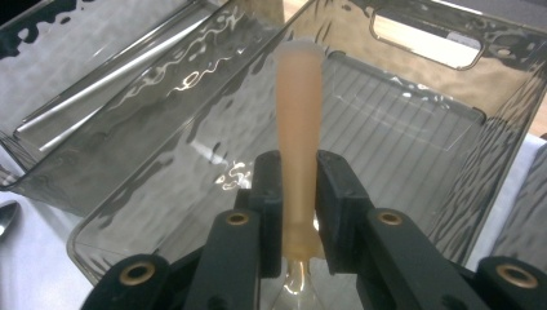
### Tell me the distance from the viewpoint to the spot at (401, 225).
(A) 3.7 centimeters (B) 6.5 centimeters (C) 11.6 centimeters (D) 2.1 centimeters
B

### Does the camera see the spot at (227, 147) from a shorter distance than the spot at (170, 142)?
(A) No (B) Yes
A

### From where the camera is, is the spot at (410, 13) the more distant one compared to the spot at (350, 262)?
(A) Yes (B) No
A

